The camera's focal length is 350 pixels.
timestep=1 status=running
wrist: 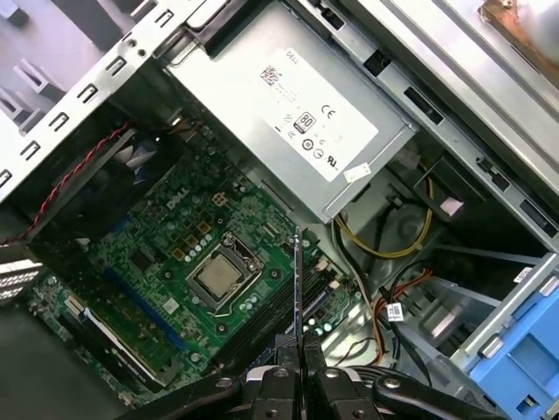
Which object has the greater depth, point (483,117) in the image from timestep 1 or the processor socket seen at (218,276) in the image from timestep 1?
Between point (483,117) in the image from timestep 1 and the processor socket seen at (218,276) in the image from timestep 1, the object deeper in the scene is the processor socket seen at (218,276) in the image from timestep 1.
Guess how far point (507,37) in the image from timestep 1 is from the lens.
The photo places point (507,37) in the image from timestep 1 at a depth of 37.2 cm.
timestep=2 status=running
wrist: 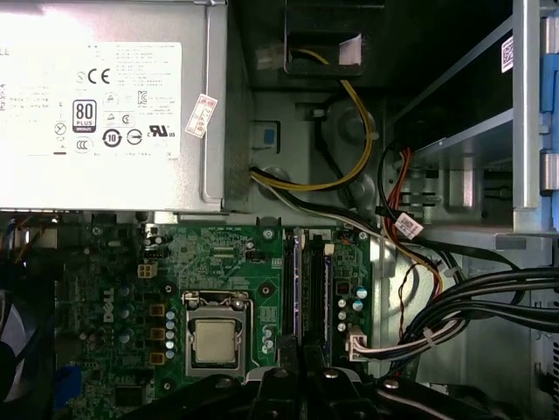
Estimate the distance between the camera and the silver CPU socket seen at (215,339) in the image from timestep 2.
The z-distance from the camera to the silver CPU socket seen at (215,339) in the image from timestep 2 is 25.9 cm.
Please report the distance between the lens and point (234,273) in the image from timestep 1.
The range from the camera to point (234,273) in the image from timestep 1 is 33.7 cm.
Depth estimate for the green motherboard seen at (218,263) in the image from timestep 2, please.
The range from the camera to the green motherboard seen at (218,263) in the image from timestep 2 is 26.6 cm.
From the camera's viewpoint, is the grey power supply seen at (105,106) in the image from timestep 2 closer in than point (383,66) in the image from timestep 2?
yes
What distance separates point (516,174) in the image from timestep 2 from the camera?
Relative to the camera, point (516,174) in the image from timestep 2 sits at a depth of 12.3 cm.
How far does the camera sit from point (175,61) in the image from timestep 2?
The distance from the camera to point (175,61) in the image from timestep 2 is 12.6 cm.
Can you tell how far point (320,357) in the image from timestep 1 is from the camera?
The photo places point (320,357) in the image from timestep 1 at a depth of 13.2 cm.
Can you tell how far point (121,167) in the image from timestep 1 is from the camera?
As far as I can tell, point (121,167) in the image from timestep 1 is 23.9 cm from the camera.
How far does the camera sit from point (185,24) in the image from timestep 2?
Relative to the camera, point (185,24) in the image from timestep 2 sits at a depth of 12.6 cm.
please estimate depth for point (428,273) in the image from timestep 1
Point (428,273) in the image from timestep 1 has a depth from the camera of 30.6 cm.
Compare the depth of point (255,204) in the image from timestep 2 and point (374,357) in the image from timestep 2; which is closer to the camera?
Between point (255,204) in the image from timestep 2 and point (374,357) in the image from timestep 2, the one closer to the camera is point (374,357) in the image from timestep 2.
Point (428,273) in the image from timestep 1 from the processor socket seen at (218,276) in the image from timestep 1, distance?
The 3D distance between point (428,273) in the image from timestep 1 and the processor socket seen at (218,276) in the image from timestep 1 comes to 19.3 cm.
